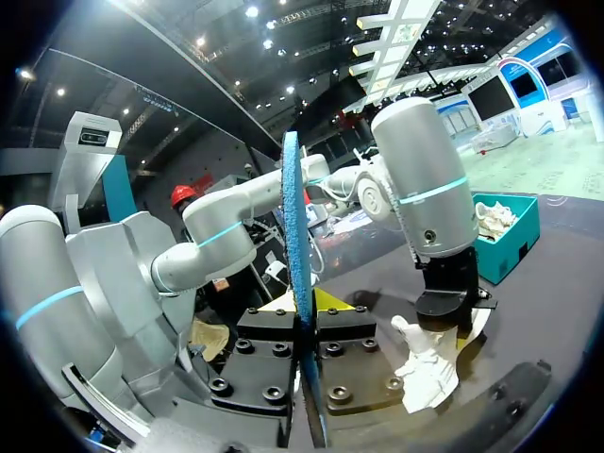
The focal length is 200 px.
Prompt: Depth reading at pixel (357, 87)?
Response: 21.2 ft

Prompt: Depth reading at pixel (233, 170)?
Response: 23.0 ft

Prompt: Depth reading at pixel (225, 336)?
Response: 5.8 ft

Prompt: Depth reading at pixel (400, 86)?
Response: 22.7 ft

Prompt: Depth reading at pixel (192, 297)?
Response: 1.7 ft

Prompt: Depth reading at pixel (216, 159)?
Response: 22.6 ft

